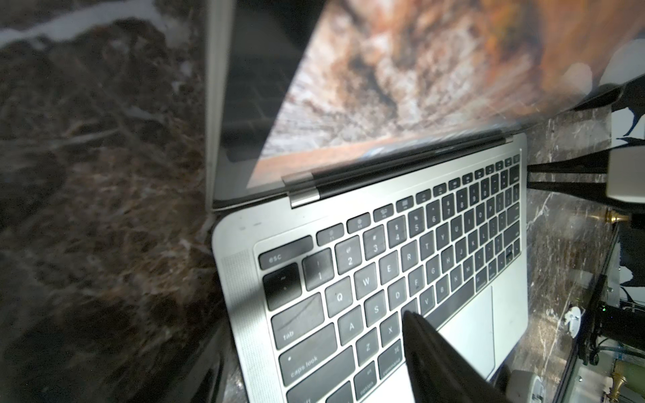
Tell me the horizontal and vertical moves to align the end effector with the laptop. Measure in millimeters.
right: 28 millimetres; up: 31 millimetres
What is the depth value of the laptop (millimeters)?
128 millimetres
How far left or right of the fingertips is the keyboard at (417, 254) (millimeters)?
right: 68 millimetres
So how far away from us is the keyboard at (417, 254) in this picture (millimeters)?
153 millimetres
